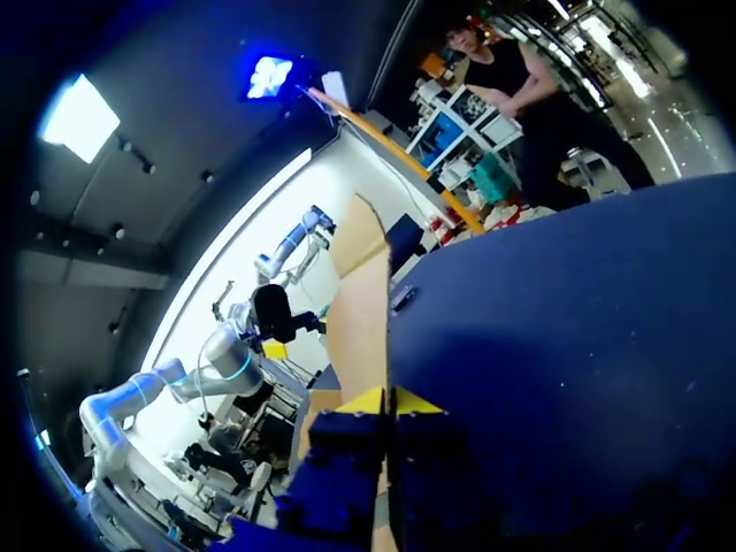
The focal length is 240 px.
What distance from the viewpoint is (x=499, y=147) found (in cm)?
202.5

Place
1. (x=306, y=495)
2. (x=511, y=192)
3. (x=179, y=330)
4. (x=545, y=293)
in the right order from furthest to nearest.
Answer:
(x=179, y=330) → (x=511, y=192) → (x=545, y=293) → (x=306, y=495)

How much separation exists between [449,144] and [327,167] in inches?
71.62

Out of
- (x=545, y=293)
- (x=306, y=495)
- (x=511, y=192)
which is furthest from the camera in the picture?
(x=511, y=192)

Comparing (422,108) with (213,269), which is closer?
(422,108)

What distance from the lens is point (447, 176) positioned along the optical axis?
294.0 centimetres

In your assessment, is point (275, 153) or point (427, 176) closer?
point (427, 176)

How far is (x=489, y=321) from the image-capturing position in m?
0.29

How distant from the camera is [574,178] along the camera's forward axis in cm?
154.5

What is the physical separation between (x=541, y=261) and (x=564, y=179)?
2159 millimetres

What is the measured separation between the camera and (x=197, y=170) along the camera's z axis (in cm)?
200.6

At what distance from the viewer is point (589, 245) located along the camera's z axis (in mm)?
208

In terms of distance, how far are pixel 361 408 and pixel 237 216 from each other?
129.17 inches

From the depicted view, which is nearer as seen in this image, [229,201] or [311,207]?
[311,207]

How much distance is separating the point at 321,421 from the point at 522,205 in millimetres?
2747

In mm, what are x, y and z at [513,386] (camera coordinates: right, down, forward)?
(118, 84, 188)

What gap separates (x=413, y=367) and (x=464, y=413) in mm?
157

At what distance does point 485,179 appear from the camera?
2.18 m

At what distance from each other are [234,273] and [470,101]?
3581 mm

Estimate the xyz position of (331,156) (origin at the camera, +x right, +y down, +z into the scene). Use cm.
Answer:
(-82.0, -214.1, 323.0)

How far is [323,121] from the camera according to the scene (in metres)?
3.01

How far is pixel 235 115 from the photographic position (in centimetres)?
181.4

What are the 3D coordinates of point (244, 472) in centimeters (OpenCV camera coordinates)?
(-154.8, 195.0, 177.8)
